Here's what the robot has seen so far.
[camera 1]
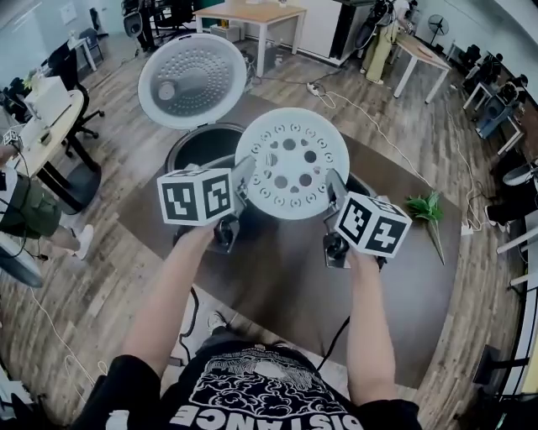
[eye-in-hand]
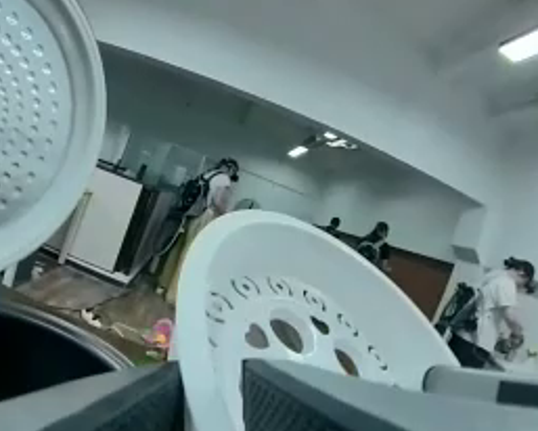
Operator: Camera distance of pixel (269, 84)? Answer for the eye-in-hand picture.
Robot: Close to 2.80 metres.
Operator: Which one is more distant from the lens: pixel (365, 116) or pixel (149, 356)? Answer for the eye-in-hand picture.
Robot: It's pixel (365, 116).
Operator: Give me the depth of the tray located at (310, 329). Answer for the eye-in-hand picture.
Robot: It's about 0.21 metres away.
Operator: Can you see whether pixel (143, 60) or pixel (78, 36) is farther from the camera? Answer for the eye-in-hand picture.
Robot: That's pixel (143, 60).
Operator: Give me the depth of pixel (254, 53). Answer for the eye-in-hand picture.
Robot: Close to 2.76 metres.
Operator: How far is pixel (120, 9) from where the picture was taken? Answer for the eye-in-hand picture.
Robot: About 2.48 metres from the camera.
